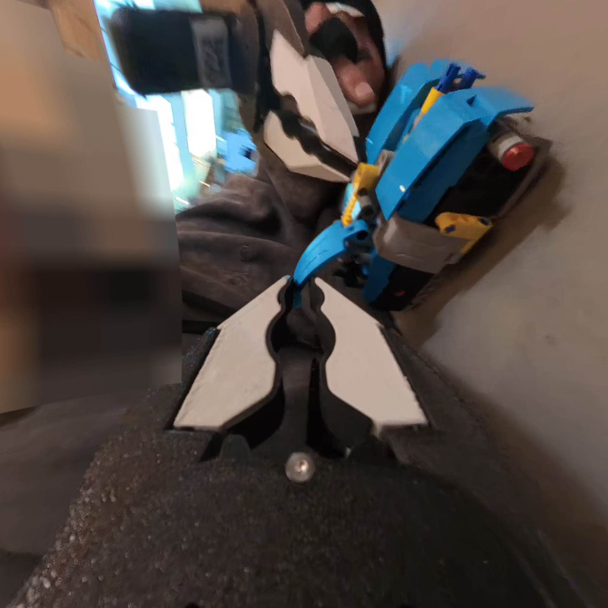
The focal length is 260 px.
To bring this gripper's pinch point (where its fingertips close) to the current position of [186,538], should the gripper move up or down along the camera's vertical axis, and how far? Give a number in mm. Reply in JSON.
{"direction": "down", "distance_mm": 54}

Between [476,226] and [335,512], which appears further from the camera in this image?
[476,226]

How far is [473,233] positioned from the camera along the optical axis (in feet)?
0.38

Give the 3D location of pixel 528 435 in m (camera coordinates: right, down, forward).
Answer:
(0.094, 0.055, 0.107)

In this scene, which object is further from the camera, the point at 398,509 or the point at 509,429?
the point at 509,429

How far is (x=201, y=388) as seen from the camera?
72mm

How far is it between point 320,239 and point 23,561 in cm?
28.2

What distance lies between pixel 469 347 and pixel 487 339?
0.040ft

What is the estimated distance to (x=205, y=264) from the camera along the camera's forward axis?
1.221 feet

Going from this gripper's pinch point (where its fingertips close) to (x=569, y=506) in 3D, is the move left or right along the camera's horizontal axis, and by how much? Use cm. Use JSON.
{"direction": "right", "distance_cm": 9.7}

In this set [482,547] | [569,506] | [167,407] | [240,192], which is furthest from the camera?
[240,192]

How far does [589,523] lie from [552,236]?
0.10m

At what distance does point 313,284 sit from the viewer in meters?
0.12

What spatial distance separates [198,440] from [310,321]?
0.29m

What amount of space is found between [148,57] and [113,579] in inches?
9.85

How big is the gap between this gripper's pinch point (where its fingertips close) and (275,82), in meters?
0.14

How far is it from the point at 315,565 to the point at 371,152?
0.16 m

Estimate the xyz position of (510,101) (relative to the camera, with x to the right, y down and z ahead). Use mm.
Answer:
(72, -71, 89)

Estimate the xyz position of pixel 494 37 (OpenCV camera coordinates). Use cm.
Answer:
(9.6, -13.4, 12.8)

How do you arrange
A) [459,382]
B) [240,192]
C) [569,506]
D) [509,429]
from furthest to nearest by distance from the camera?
[240,192] → [459,382] → [509,429] → [569,506]

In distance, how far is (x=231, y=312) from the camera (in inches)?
12.30

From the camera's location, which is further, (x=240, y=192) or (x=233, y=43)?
(x=240, y=192)

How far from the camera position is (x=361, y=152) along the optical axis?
13.9cm

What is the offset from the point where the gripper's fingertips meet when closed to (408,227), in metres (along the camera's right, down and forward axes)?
(0.049, -0.020, -0.036)

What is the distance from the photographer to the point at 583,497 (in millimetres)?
89

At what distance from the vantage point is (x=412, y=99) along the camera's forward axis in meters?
0.11

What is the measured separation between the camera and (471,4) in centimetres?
14.2
